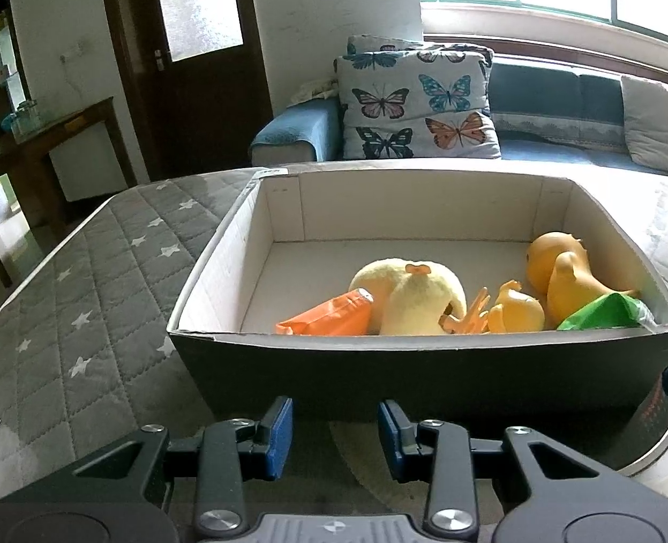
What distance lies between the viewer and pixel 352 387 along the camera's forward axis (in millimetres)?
189

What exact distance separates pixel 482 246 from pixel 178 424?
0.28 metres

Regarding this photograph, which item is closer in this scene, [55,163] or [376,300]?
[376,300]

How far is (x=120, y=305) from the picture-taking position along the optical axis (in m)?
0.34

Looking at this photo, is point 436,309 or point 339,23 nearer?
point 436,309

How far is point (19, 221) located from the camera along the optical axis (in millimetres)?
2827

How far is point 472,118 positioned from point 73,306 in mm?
1460

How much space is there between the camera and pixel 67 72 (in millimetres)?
1755

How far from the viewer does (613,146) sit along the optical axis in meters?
1.50

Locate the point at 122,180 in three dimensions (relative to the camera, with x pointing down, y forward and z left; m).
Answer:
(-0.590, 2.193, 1.307)

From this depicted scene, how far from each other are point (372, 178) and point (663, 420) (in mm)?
286

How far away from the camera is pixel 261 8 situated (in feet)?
5.22

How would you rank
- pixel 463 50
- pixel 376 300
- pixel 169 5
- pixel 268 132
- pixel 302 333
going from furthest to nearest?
pixel 169 5
pixel 463 50
pixel 268 132
pixel 376 300
pixel 302 333

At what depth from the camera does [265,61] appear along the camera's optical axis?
1.75m

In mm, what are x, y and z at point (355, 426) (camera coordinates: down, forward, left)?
(87, 211, -12)

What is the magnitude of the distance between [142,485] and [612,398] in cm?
23.7

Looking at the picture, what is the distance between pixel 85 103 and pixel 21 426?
7.714ft

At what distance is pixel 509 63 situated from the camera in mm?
1490

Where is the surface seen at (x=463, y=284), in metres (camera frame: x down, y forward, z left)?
(0.009, 0.295, -0.099)

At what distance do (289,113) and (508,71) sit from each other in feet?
3.27

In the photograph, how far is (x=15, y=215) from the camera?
2.97m

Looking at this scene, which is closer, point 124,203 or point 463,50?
point 124,203

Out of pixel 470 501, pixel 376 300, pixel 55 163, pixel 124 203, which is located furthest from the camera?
pixel 55 163
